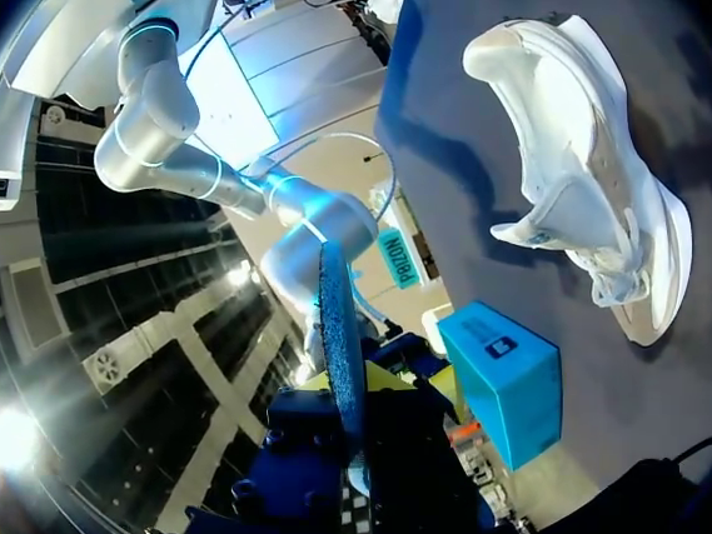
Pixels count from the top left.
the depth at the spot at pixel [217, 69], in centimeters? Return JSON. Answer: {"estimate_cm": 118.9}
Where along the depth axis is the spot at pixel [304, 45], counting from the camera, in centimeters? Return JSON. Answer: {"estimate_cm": 172.9}
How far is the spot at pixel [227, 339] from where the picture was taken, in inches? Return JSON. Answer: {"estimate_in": 198.2}
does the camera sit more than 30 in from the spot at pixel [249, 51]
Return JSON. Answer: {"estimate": true}
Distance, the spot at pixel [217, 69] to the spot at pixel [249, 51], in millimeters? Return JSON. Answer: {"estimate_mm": 837}
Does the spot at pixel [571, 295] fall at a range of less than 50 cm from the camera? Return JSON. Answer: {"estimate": true}
